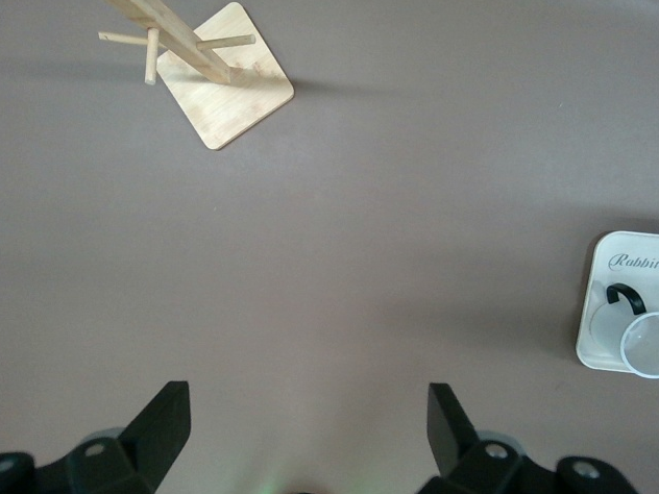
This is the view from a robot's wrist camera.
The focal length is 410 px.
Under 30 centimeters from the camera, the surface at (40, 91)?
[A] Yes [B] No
[B]
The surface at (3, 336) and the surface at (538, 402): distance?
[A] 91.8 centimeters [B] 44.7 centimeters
[A]
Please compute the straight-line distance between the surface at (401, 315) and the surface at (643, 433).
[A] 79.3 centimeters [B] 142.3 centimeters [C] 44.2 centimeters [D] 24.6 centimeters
[C]
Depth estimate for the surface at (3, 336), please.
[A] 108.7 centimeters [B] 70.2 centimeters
[B]
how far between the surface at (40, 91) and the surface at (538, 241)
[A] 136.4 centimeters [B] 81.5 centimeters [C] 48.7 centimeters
[B]
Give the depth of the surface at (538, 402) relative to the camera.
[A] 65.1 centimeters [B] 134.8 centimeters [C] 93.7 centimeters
[A]
